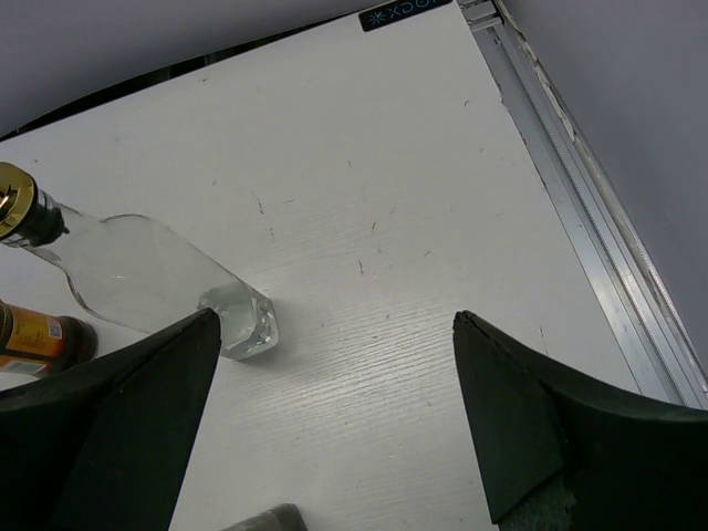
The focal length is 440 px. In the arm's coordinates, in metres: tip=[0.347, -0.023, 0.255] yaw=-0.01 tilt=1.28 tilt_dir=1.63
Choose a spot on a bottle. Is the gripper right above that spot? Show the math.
Bottle: at (136, 276)
Spot straight below the gripper: (409, 395)
Gap right in the picture ≈ -0.133 m
Gap up in the picture ≈ 0.048 m
Picture right, in the arm's axes = (cos(yaw), sin(yaw)) = (cos(-0.01), sin(-0.01)) = (1.000, -0.010)
Picture up, in the arm's axes = (-sin(yaw), cos(yaw)) = (0.010, 1.000)
Move = gap right × picture right + gap up × picture up = -0.133 × (1.000, -0.010) + 0.048 × (0.010, 1.000) = (-0.133, 0.049) m
Goal = tip + move = (0.347, -0.023) + (-0.133, 0.049) = (0.214, 0.026) m
Length of the move = √((-0.133)² + 0.049²) = 0.142 m
Lined up (within 0.02 m)? 0.142 ≥ 0.02, so no
